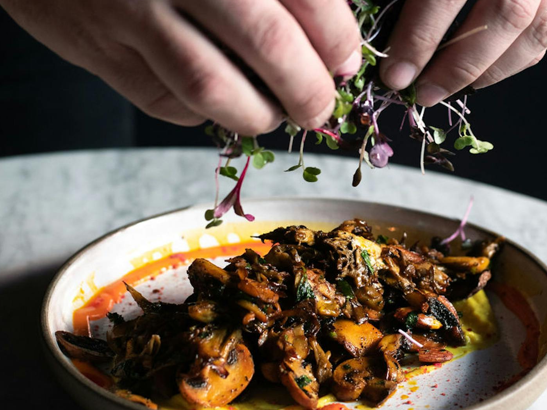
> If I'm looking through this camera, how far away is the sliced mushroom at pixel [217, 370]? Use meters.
0.551
